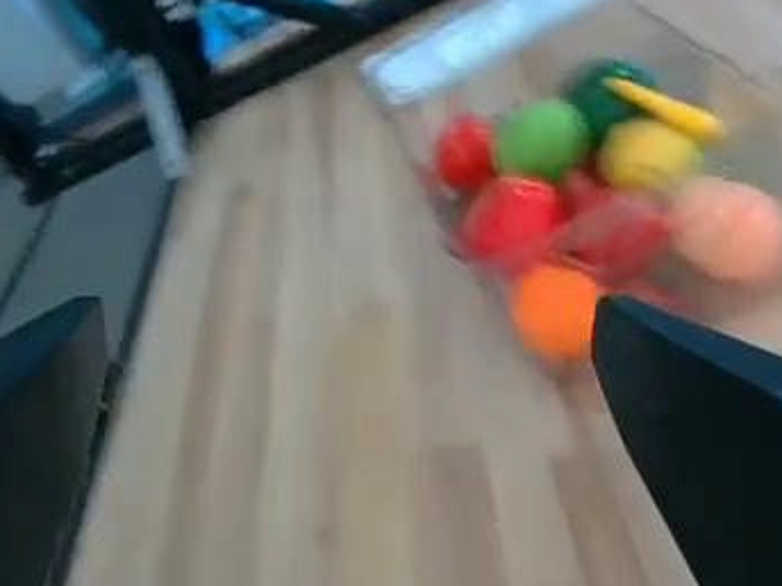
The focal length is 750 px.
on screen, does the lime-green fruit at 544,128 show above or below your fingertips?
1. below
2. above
2
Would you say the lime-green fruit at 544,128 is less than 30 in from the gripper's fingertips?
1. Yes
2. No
1
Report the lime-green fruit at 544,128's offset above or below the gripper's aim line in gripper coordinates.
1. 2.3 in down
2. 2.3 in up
1
